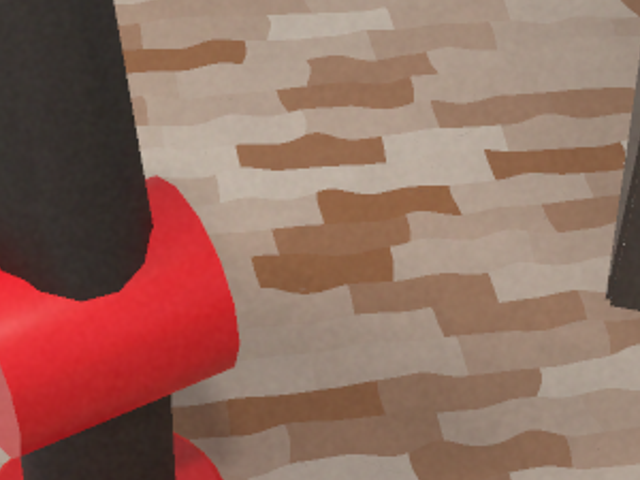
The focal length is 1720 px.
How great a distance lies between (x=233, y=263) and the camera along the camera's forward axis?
1.033m

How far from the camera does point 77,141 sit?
678mm

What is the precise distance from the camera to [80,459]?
2.542 feet

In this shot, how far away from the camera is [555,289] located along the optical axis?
102.6 cm

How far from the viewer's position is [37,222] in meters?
0.693
